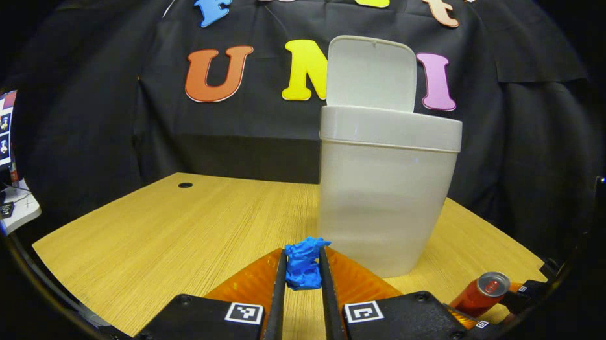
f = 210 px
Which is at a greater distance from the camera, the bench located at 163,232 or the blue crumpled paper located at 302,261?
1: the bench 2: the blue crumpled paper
1
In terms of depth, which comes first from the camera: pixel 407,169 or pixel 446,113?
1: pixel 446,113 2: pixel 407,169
2
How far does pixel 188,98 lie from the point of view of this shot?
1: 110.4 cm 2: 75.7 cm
2
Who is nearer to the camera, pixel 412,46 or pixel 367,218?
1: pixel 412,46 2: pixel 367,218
2
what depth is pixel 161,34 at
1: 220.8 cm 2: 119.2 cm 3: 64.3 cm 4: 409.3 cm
3
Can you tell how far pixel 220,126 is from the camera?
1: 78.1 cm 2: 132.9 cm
1
